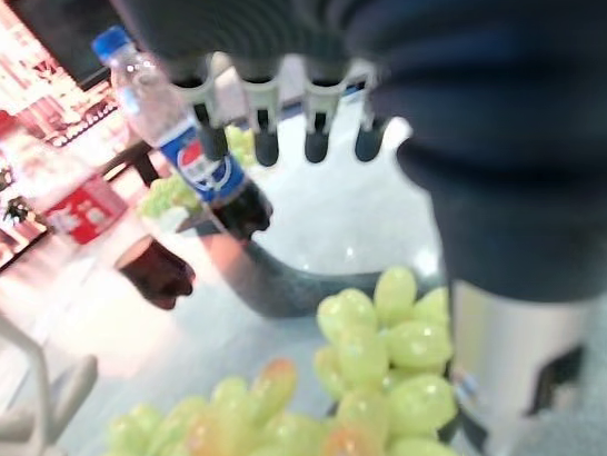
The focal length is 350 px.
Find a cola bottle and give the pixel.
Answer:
(190,160)

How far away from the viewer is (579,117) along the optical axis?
0.146 ft

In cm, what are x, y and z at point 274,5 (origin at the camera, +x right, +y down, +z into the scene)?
(-0.7, -5.0, 8.2)

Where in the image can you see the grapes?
(351, 404)

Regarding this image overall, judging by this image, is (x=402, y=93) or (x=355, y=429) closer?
(x=402, y=93)

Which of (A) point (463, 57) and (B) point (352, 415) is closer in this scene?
(A) point (463, 57)

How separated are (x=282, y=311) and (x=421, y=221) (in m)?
0.136

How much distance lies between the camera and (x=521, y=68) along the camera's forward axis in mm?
45

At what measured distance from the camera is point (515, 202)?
0.170 feet

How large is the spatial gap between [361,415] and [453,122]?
106 mm

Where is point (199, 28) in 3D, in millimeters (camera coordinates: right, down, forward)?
(-27, -51, 92)

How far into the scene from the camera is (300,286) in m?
0.292

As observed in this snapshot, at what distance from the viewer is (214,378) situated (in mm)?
256

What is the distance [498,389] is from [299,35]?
0.321ft

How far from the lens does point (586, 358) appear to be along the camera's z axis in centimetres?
16.2

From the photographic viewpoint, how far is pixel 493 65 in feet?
0.151

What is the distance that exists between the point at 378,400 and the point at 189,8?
13.6cm

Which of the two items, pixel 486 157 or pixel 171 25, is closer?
pixel 486 157

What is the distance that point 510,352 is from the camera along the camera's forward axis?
6.9 cm
